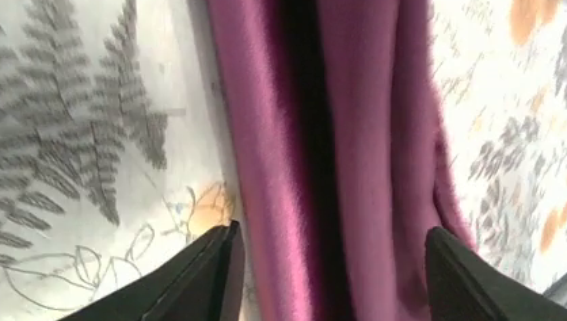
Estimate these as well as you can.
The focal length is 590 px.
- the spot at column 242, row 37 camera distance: 155mm.
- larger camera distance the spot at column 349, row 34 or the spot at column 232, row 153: The spot at column 232, row 153.
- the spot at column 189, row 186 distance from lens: 172mm.
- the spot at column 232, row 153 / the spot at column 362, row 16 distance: 61mm.
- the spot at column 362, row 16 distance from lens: 146mm.
